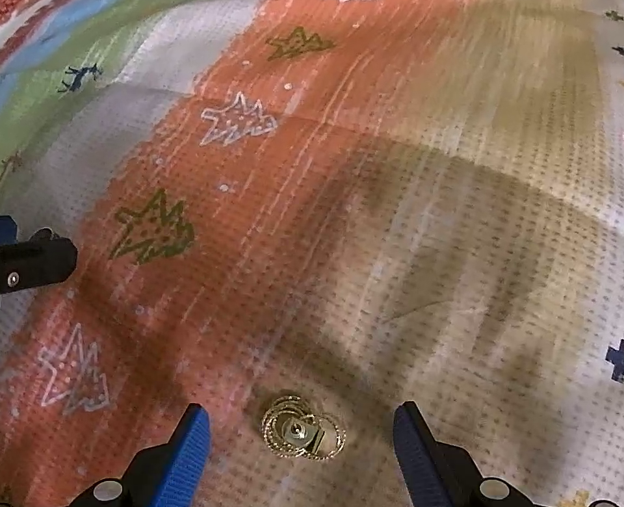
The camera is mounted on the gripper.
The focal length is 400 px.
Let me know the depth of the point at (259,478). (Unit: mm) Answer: Approximately 111 millimeters.
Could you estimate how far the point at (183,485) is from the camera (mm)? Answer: Approximately 85 millimeters.
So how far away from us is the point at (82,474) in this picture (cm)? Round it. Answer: Approximately 12 centimeters.
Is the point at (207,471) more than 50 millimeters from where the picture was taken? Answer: Yes.
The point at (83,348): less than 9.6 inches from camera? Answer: Yes.
